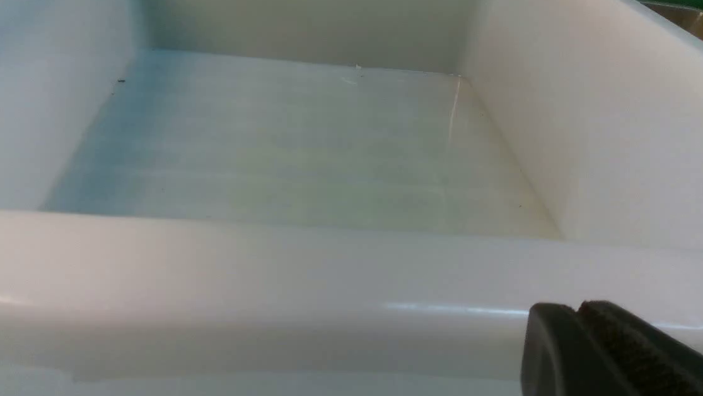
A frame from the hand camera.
Determine whether pixel column 267, row 83 is located at a distance greater than 40 centimeters from the camera.
Answer:
yes
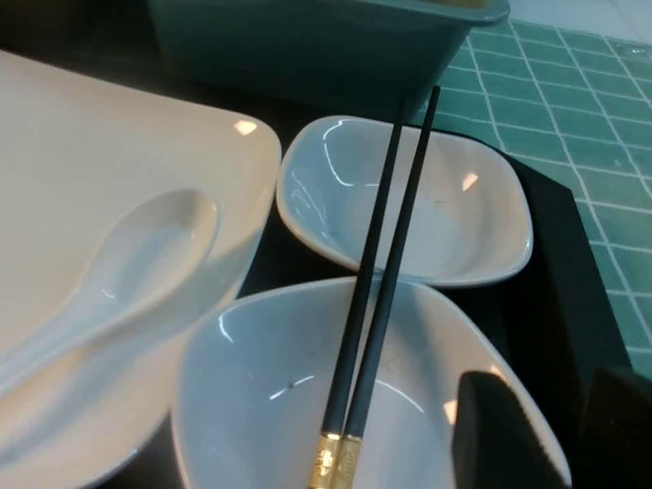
Determine whether the tray near column 555, row 271 is located at a distance greater than 15 centimeters from the camera.
Answer:
yes
